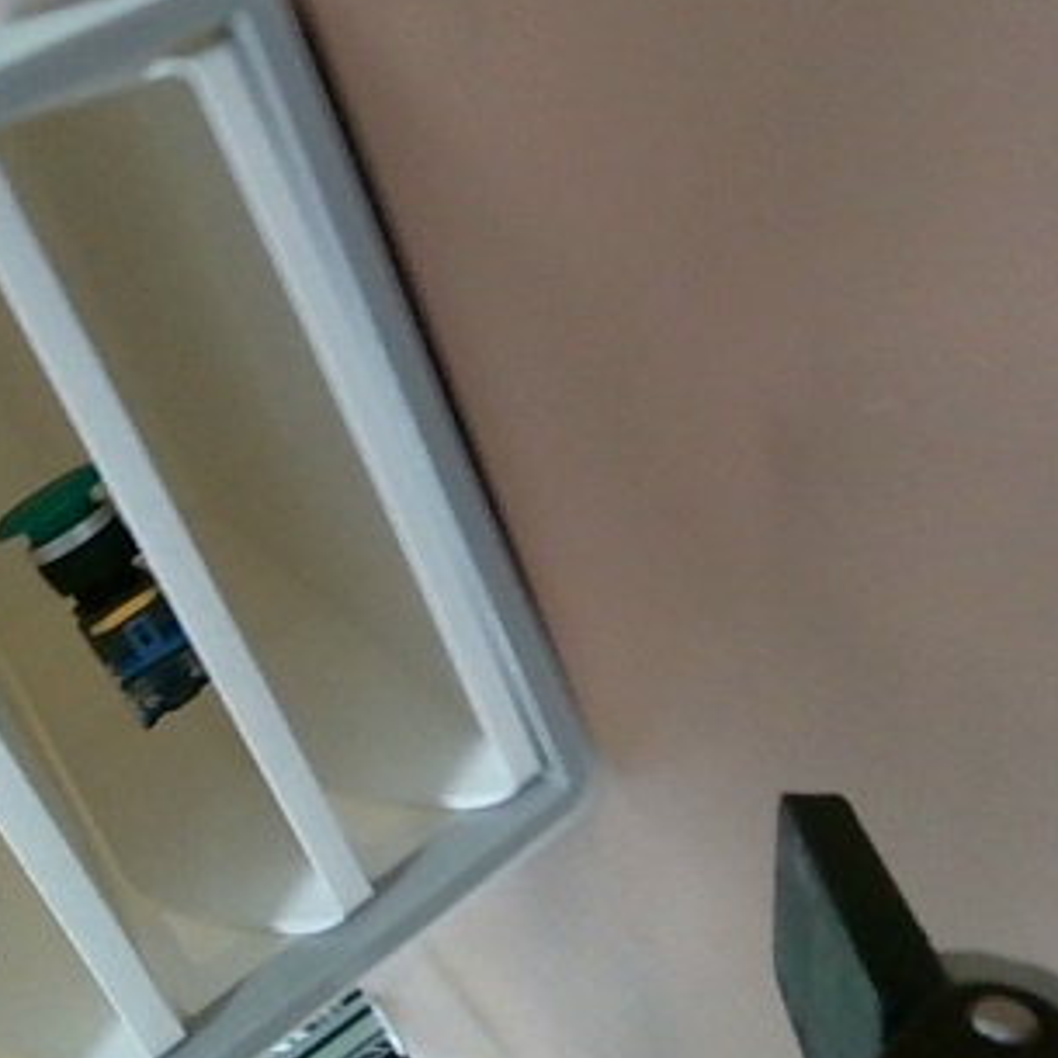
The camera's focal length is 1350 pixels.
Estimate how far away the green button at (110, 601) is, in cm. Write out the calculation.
Actual size ≈ 8.2 cm
Endpoints: (36, 490), (181, 707)
Apparent size = √((181 - 36)² + (707 - 490)²) = 261 px
Depth = focal length × actual size / apparent size = 1350 × 8.2 / 261 = 42.4 cm
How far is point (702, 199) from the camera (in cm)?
24.1
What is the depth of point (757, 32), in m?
0.208
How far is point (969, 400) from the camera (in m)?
0.207
